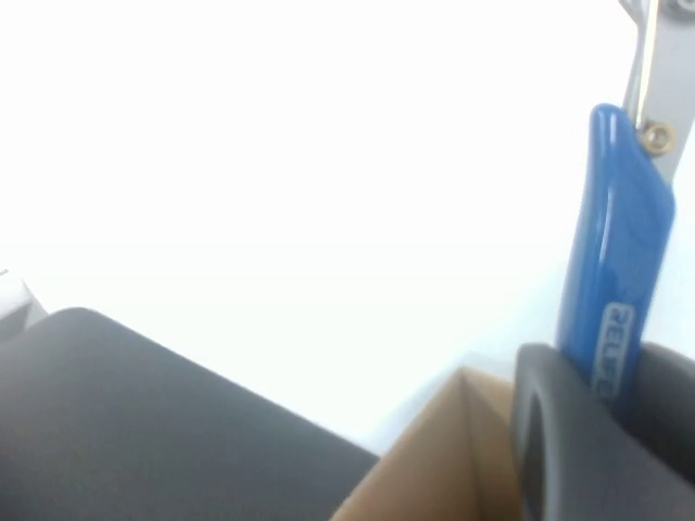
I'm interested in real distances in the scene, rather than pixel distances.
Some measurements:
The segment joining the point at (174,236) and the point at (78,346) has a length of 8 inches.
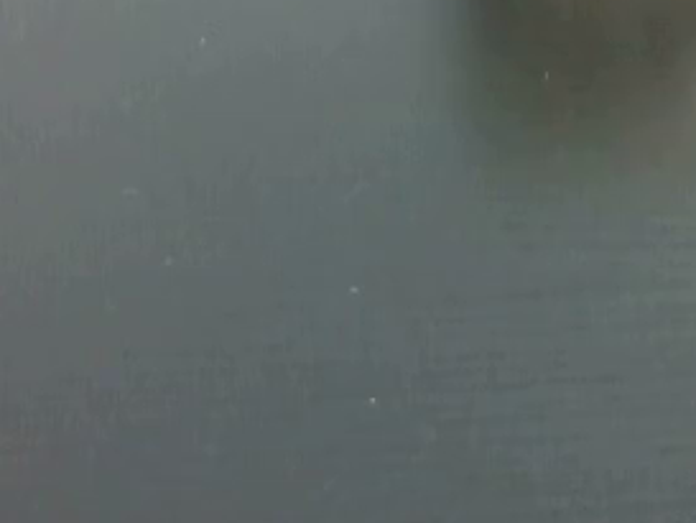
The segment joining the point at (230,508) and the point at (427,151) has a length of 4 inches.
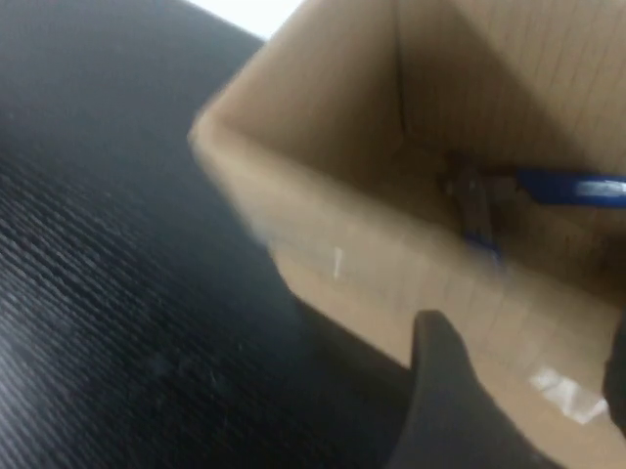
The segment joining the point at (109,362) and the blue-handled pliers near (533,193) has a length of 8 inches.
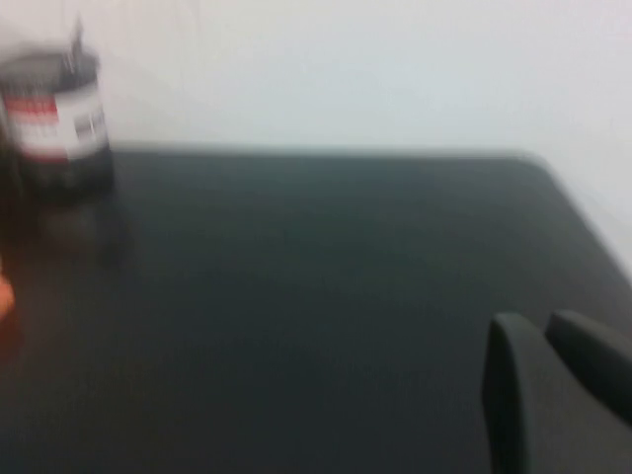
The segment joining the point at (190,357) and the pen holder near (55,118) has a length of 11 inches.
